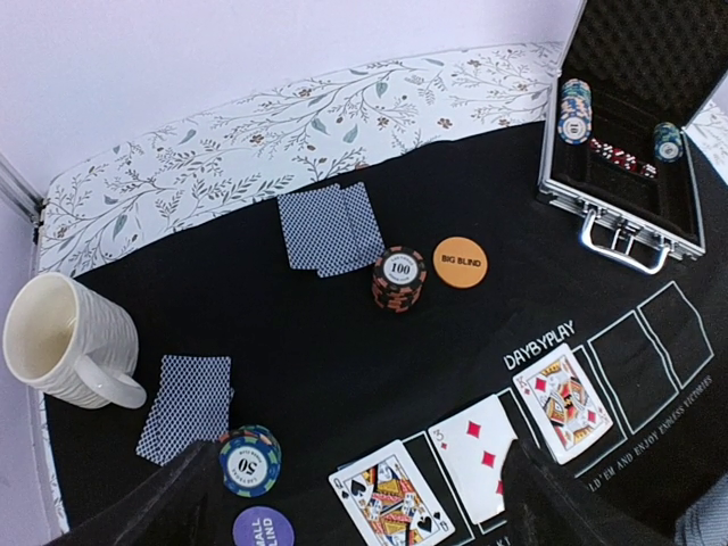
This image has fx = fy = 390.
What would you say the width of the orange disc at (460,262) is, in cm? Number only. 4.8
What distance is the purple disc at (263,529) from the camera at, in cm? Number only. 23.3
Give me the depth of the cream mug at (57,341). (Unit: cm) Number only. 26.4
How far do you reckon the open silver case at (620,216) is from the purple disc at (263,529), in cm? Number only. 41.4
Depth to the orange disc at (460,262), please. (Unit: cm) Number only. 32.8
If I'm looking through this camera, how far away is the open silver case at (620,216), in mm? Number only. 319
